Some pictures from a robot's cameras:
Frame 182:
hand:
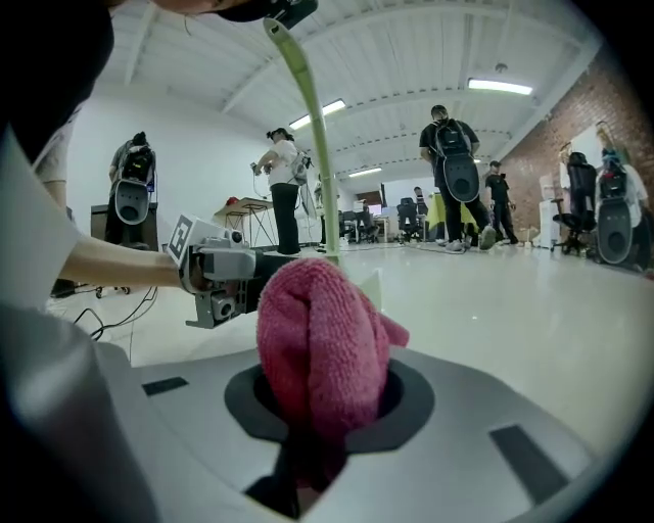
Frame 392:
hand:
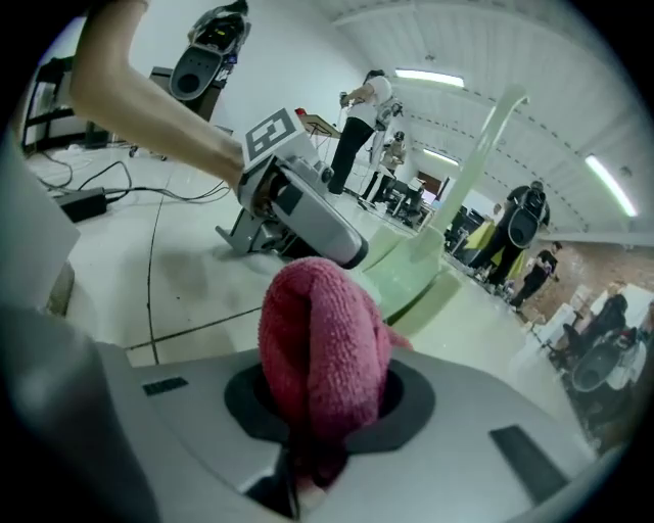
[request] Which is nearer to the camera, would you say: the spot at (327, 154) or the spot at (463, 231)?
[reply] The spot at (327, 154).
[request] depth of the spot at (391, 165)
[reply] Approximately 9 ft.
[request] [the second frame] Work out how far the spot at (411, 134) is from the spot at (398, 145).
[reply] Approximately 9 ft.
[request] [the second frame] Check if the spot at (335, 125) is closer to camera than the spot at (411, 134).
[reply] Yes.
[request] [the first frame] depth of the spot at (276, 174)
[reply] Approximately 5 ft.
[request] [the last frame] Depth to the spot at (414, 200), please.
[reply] Approximately 11 ft.
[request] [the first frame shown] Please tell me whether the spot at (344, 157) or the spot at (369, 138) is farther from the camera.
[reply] The spot at (344, 157).
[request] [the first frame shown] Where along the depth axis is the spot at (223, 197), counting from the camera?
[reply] Approximately 7 ft.
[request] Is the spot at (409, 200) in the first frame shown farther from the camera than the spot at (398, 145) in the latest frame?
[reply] Yes.
